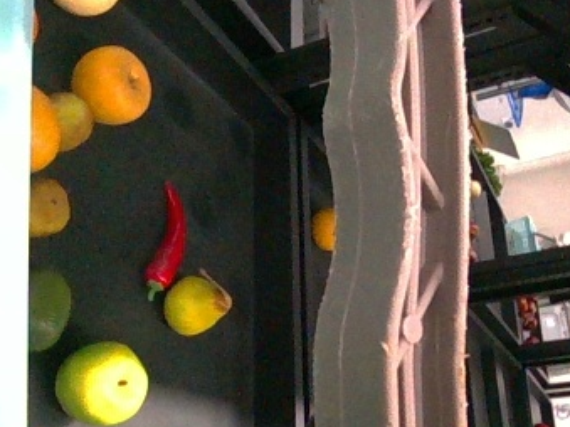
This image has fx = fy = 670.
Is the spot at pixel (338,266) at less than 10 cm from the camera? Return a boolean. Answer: true
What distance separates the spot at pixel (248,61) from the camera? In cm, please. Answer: It's 105.9 cm away.
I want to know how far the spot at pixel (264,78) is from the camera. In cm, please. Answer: Roughly 111.2 cm from the viewpoint.
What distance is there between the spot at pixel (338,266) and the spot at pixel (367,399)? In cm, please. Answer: Just about 1.6 cm.
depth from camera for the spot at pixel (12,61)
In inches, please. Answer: I'd estimate 10.5 in.
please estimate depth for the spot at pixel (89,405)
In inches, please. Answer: 22.9 in, roughly.
